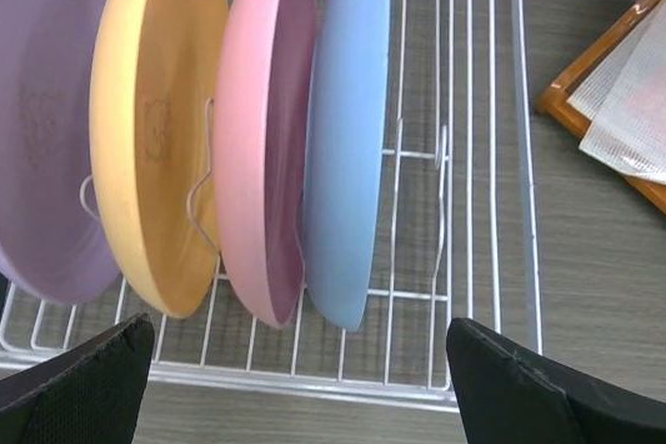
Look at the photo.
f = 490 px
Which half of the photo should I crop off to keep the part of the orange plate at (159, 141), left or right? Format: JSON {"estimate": "right"}
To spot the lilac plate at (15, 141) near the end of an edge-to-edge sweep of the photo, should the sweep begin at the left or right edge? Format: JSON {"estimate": "right"}
